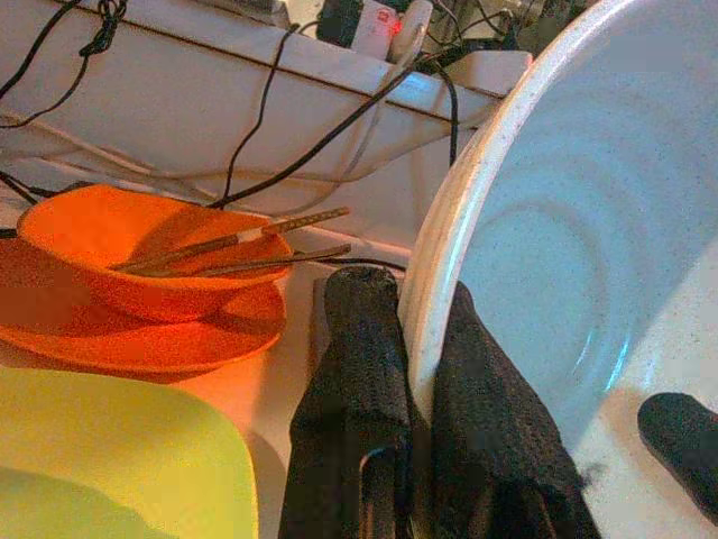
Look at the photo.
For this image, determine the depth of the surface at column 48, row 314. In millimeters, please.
That's 289mm.
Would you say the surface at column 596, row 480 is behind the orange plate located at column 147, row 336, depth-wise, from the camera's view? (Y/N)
N
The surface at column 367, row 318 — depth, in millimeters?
About 72mm from the camera.
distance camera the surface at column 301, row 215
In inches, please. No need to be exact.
I'd estimate 21in.
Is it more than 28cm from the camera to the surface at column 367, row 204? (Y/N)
Y
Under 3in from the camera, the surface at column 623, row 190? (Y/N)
N
